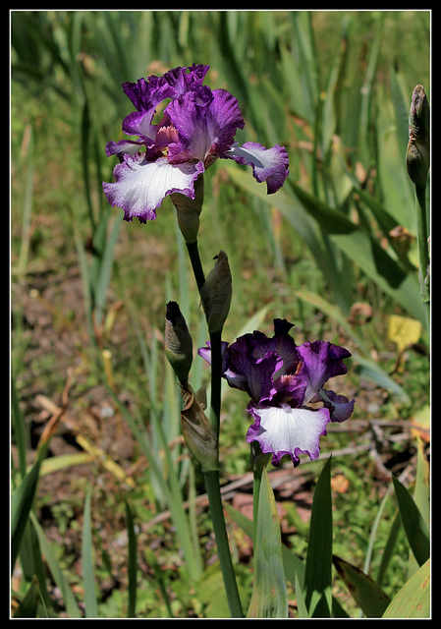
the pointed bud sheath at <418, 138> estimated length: 7.7 centimetres
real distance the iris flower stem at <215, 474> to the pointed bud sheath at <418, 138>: 29.9 centimetres
